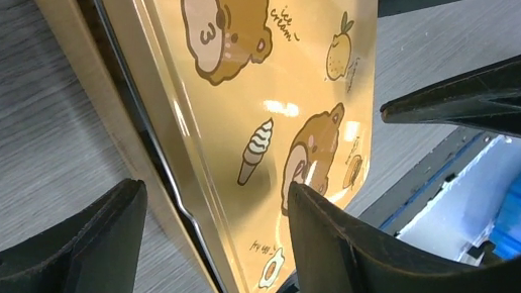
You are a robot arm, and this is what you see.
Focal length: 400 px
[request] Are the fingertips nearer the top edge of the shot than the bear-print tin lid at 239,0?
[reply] No.
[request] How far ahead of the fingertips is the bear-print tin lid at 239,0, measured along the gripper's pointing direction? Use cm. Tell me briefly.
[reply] That'd be 1.7 centimetres.
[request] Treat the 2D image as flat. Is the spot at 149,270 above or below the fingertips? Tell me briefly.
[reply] The spot at 149,270 appears below the fingertips in the 2D image.
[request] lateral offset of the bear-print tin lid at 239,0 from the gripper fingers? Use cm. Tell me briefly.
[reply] 0.8 centimetres right, more or less.
